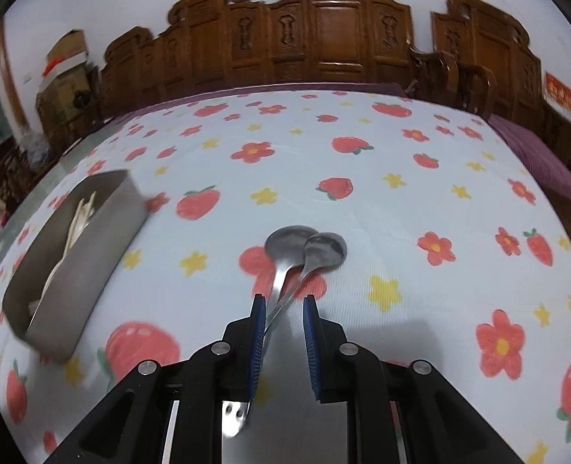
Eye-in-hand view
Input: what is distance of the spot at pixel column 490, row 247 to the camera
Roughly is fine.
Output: Approx. 16cm
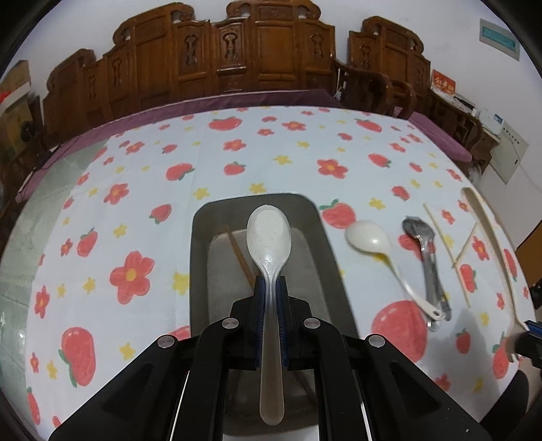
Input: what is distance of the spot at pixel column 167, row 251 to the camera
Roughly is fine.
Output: Approx. 23cm
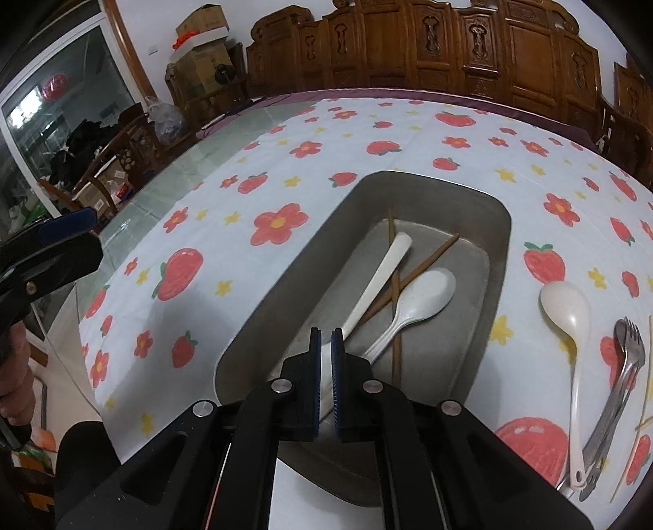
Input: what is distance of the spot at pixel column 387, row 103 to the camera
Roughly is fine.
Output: Approx. 46cm
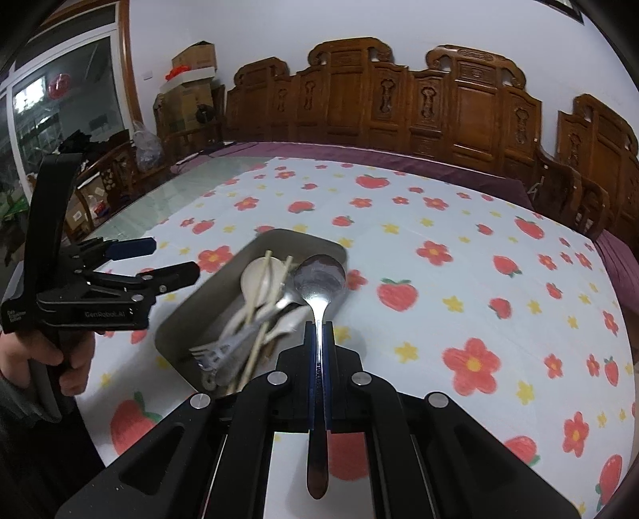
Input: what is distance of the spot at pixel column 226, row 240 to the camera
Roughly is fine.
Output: Approx. 40cm
